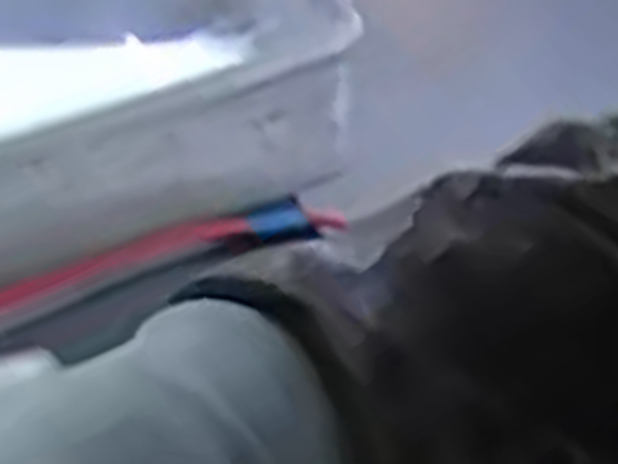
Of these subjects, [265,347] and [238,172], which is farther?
[238,172]

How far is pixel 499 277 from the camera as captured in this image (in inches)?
11.30

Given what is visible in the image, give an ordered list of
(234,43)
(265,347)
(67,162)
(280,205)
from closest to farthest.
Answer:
(265,347)
(67,162)
(280,205)
(234,43)

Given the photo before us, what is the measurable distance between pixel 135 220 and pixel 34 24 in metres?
0.171

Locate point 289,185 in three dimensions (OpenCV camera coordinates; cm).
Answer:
(-0.7, -1.8, 54.4)

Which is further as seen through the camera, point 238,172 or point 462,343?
point 238,172

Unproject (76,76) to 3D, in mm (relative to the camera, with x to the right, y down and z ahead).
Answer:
(-95, -63, 595)

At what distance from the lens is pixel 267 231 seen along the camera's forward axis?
0.527 m

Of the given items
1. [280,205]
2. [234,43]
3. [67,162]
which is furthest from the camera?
[234,43]

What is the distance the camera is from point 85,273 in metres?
0.513

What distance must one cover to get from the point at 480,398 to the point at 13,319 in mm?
279

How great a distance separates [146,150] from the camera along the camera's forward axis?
0.494m

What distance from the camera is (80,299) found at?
51.1 centimetres

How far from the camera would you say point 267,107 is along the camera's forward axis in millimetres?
516

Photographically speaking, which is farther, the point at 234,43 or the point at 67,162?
the point at 234,43

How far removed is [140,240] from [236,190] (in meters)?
0.039

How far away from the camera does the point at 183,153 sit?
0.503 m

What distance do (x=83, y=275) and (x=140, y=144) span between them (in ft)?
0.178

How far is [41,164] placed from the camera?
48.6cm

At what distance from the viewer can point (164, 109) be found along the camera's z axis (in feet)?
1.607

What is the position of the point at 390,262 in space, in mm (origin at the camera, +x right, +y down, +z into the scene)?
(16, 6, 274)

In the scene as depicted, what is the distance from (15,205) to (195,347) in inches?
10.00

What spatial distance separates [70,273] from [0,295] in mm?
25
